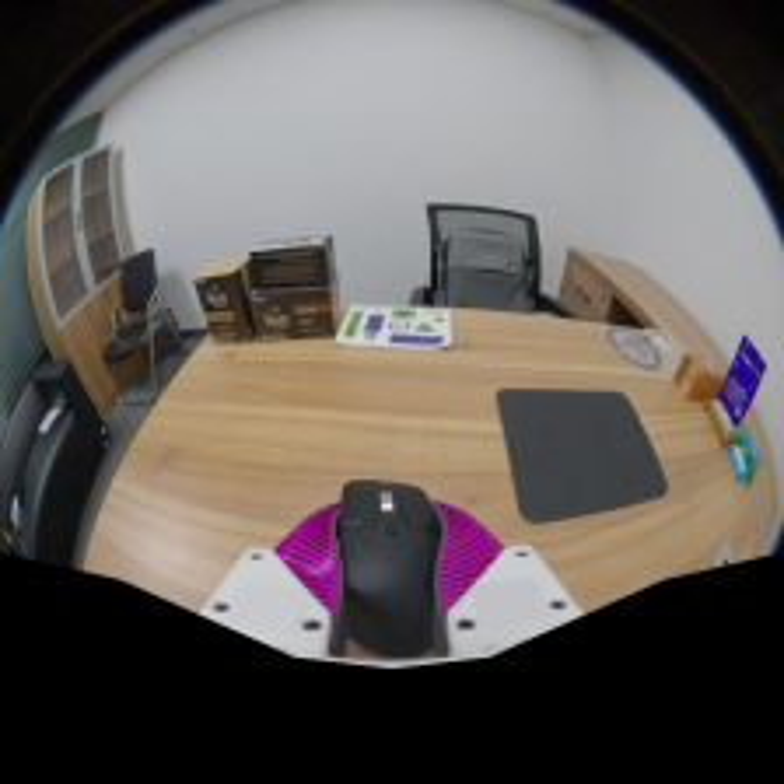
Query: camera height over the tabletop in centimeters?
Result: 29.2 centimeters
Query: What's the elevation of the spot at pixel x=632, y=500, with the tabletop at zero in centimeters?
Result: 0.0 centimeters
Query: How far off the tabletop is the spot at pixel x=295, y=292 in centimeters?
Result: 9.3 centimeters
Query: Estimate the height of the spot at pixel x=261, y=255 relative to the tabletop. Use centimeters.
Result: 16.2 centimeters
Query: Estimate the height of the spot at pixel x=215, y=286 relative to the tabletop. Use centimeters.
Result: 12.7 centimeters
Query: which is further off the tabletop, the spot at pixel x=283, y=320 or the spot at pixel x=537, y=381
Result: The spot at pixel x=283, y=320
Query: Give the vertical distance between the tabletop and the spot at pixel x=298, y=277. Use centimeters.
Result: 11.7 centimeters
